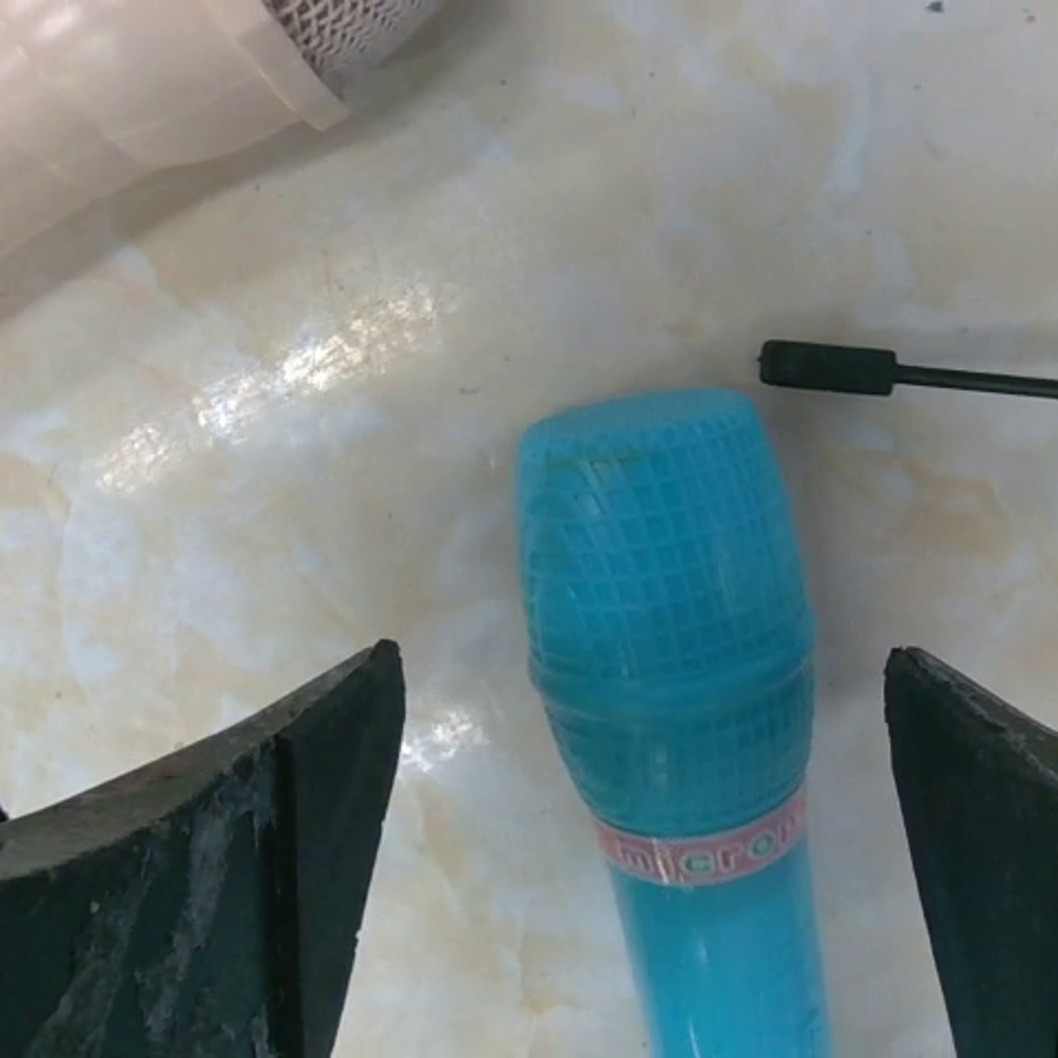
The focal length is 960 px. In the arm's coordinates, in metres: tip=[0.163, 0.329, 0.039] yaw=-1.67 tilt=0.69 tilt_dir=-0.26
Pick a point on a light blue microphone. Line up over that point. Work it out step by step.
Light blue microphone: pixel (657, 541)
Spot straight below the gripper: (642, 667)
Error right in the image: about 0.001 m
Error up in the image: about 0.023 m
Image right, in the arm's axes = (cos(yaw), sin(yaw)) = (cos(-1.67), sin(-1.67)) = (-0.099, -0.995)
Image up, in the arm's axes = (-sin(yaw), cos(yaw)) = (0.995, -0.099)
Move = error right * image right + error up * image up = 0.001 * (-0.099, -0.995) + 0.023 * (0.995, -0.099) = (0.023, -0.003) m
New position = tip + move = (0.163, 0.329) + (0.023, -0.003) = (0.186, 0.326) m
Length of the move = sqrt(0.023^2 + (-0.003)^2) = 0.023 m
Lined up to begin with (within 0.02 m)? 0.023 >= 0.02, so no
